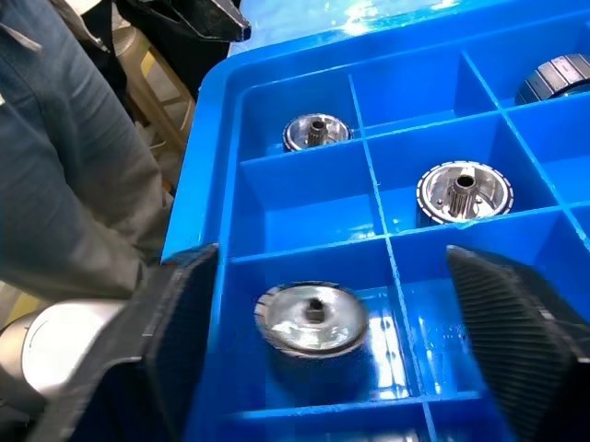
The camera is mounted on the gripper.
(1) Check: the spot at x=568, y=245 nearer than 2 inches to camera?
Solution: No
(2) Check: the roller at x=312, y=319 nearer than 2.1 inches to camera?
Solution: No
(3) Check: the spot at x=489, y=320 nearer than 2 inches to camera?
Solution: No
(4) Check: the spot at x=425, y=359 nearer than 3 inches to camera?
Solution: No
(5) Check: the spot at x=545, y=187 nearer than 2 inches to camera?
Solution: No
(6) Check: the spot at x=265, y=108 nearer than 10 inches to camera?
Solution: Yes
